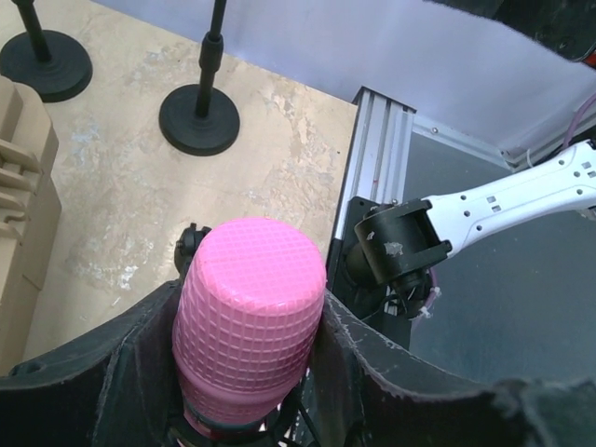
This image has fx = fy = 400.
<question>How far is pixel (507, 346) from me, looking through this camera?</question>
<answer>Roughly 56.1 centimetres.</answer>
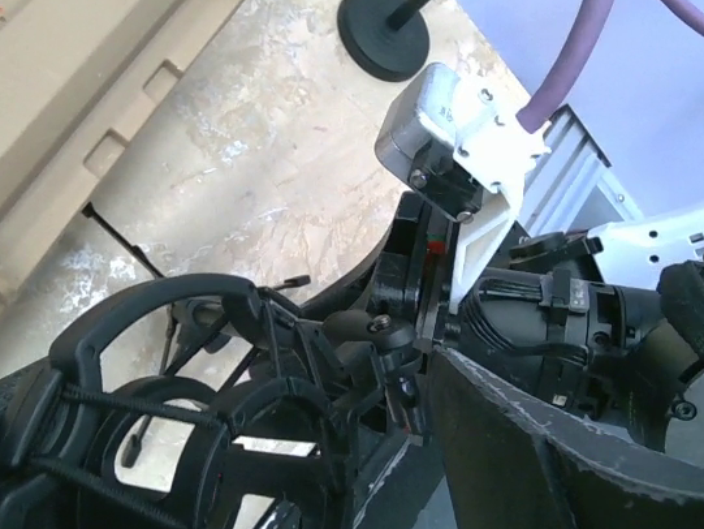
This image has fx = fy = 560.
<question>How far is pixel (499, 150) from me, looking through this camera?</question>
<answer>Roughly 18.5 centimetres.</answer>
